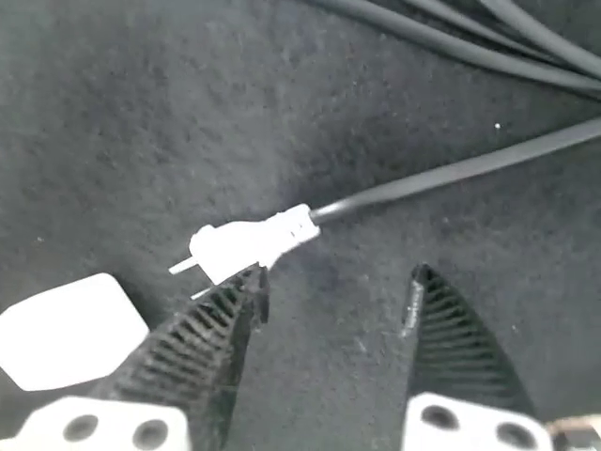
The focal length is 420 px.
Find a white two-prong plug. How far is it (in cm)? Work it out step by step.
Position in the image: (245, 245)
Edges: (173, 266), (314, 223)
Size in pixels = √((314 - 173)² + (266 - 223)²) = 147 px
Physical size ≈ 5.1 cm
Distance from the camera = focal length · physical size / size in pixels = 420 · 5.1 / 147 = 14.6 cm
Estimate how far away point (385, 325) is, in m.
0.148
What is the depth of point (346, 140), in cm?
12.2
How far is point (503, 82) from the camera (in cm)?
11.3
